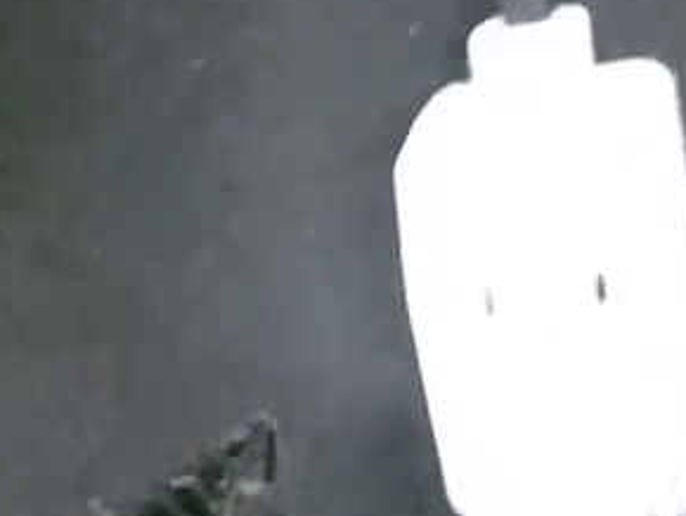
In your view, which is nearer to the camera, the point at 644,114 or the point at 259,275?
the point at 644,114

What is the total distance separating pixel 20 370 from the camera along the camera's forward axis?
156 mm

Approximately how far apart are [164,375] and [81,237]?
0.023 m

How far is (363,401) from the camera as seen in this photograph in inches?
5.78

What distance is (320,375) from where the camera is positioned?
14.6 centimetres

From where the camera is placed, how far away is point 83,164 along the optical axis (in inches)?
5.39

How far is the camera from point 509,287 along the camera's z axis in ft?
0.390

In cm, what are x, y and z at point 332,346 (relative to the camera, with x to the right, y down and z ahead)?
(-0.1, 1.2, 14.3)

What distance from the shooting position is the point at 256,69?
0.127 metres

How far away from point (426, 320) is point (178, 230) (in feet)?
0.117

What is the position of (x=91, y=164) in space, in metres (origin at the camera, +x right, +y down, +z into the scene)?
(-0.032, -0.012, 0.137)

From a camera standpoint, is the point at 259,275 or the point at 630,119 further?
the point at 259,275

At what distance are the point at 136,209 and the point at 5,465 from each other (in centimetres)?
5.3

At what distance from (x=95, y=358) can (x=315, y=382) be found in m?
0.032

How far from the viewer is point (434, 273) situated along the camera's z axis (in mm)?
122

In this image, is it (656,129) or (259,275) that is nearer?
(656,129)

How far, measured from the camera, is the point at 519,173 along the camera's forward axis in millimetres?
115

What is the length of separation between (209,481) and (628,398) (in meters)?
0.048

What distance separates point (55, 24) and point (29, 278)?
3.6 cm

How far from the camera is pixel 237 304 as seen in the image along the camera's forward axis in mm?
143

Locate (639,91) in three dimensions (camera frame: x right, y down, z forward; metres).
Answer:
(0.032, -0.018, 0.116)
